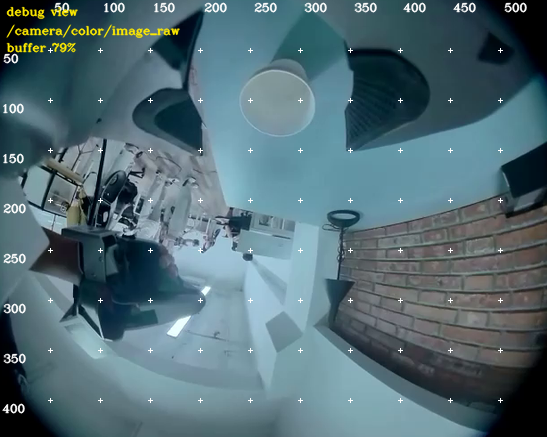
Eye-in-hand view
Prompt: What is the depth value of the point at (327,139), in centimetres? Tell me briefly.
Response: Somewhere near 21.3 centimetres.

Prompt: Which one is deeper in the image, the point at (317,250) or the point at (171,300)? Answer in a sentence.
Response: The point at (317,250) is further.

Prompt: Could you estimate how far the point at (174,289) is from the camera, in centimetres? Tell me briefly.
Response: 12.8 centimetres.

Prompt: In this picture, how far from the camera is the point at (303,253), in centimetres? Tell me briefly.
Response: 103.6 centimetres, roughly.

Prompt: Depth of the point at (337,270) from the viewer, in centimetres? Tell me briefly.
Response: Around 86.8 centimetres.

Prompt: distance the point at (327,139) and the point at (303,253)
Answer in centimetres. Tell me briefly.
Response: 93.3 centimetres or so.

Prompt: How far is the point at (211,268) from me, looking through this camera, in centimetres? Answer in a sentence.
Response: The point at (211,268) sits about 479.8 centimetres away.

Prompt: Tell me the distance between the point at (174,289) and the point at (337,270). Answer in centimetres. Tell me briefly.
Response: About 97.2 centimetres.

